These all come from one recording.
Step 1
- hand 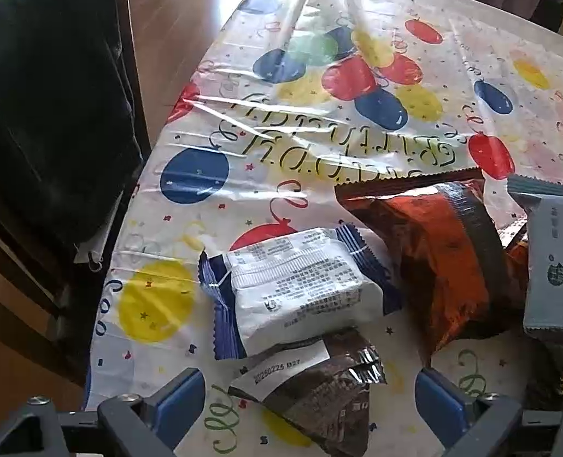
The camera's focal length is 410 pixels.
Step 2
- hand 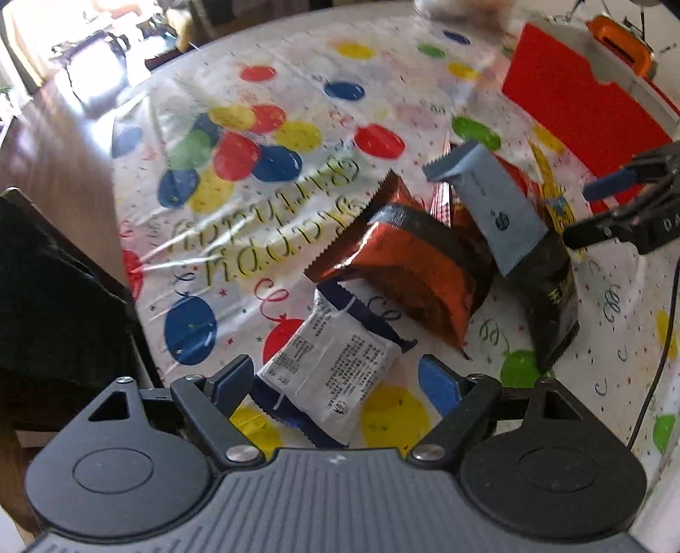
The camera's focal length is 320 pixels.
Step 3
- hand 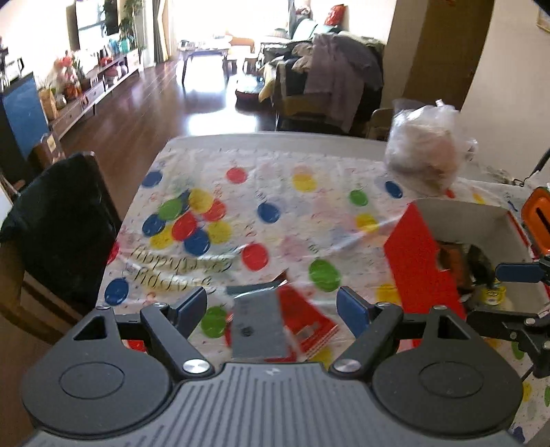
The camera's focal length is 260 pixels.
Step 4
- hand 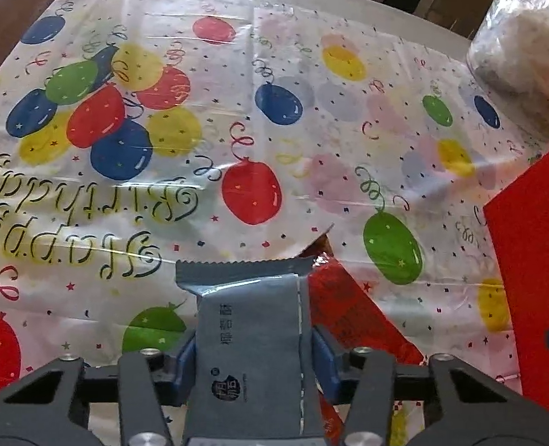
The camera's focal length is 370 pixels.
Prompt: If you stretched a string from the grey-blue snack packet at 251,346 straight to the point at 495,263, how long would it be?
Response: 23.6 centimetres

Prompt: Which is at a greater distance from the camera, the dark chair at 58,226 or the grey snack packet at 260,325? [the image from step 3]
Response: The dark chair

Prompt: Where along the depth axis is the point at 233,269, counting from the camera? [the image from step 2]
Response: 20.3 centimetres

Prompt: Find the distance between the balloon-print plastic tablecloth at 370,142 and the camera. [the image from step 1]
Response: 26.3 centimetres

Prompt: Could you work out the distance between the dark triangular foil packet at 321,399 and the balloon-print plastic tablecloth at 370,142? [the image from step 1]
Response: 17.8 centimetres

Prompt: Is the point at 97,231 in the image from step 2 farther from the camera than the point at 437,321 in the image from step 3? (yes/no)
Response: Yes

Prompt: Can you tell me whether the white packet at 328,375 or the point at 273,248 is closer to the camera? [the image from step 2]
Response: The white packet at 328,375

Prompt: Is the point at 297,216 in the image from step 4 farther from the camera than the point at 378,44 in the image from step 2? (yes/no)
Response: No

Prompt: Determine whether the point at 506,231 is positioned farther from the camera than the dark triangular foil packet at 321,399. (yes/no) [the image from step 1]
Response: Yes

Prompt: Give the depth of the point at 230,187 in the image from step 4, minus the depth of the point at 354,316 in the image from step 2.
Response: 5.9 centimetres

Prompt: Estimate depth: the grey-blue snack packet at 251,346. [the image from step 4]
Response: 13.0 centimetres

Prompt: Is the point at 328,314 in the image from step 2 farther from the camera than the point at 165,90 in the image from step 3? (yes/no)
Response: No

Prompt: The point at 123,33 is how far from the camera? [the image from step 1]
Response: 49.7 centimetres

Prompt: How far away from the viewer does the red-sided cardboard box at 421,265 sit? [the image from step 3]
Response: 29.3 centimetres

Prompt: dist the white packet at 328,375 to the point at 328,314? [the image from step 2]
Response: 3.3 centimetres

